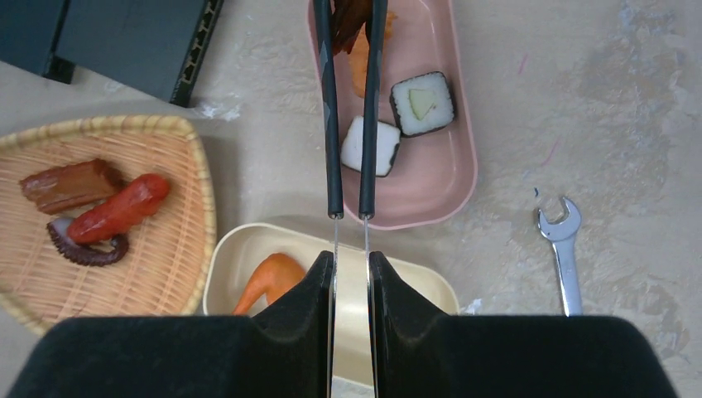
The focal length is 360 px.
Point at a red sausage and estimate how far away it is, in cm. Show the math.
Location: (108, 220)
Edge pixels: (110, 196), (130, 227)
Size in the image = √((130 - 110)² + (227 - 196)²) = 37 px
Real size ≈ 2.8 cm
Distance from the camera = focal length × real size / size in the image = 360 × 2.8 / 37 = 27.2 cm
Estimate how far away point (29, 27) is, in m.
0.28
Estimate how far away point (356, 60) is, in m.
0.26
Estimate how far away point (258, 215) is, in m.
0.31
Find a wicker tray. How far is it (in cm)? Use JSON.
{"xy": [55, 290], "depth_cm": 30.3}
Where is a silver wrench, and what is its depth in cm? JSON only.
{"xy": [559, 232], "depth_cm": 29.0}
